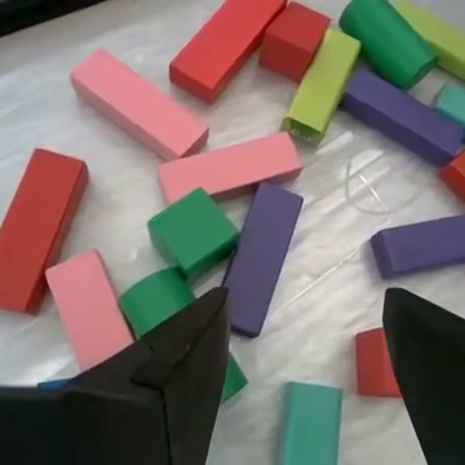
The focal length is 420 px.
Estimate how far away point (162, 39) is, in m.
0.254
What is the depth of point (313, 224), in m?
0.232
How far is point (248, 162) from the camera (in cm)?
22.0
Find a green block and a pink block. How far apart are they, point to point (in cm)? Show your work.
Green block: pixel (306, 122), depth ≈ 23.5 cm
Pink block: pixel (140, 107), depth ≈ 21.9 cm
Offset across the image ≈ 8.9 cm
Depth offset = 23.5 - 21.9 = 1.6 cm
Total distance = sqrt(offset across the image^2 + depth offset^2) = sqrt(8.9^2 + 1.6^2) = 9.0 cm
